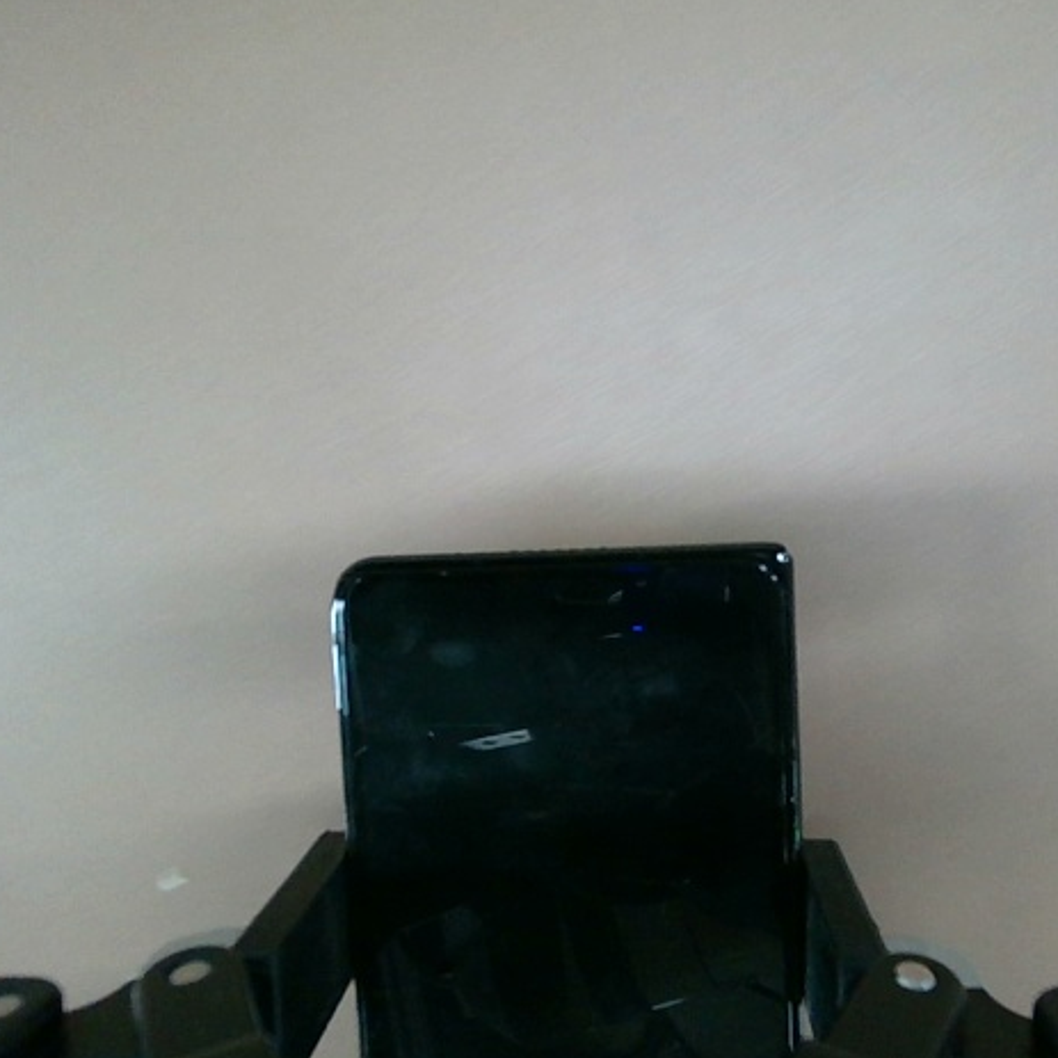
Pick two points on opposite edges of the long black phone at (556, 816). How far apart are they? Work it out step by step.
True span ≈ 6.9 cm
Edge pixels: (348, 824), (798, 807)
Apparent span = sqrt((798 - 348)^2 + (824 - 807)^2) = 450 px
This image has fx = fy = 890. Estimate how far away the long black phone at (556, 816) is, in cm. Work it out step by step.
Depth = focal length * true span / apparent span = 890 * 6.9 / 450 = 13.6 cm
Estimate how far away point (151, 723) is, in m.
0.20
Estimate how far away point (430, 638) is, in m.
0.13
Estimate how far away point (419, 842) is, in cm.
13.5
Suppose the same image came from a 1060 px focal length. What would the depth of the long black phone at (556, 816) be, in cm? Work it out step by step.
Depth = focal length * true span / apparent span = 1060 * 6.9 / 450 = 16.3 cm
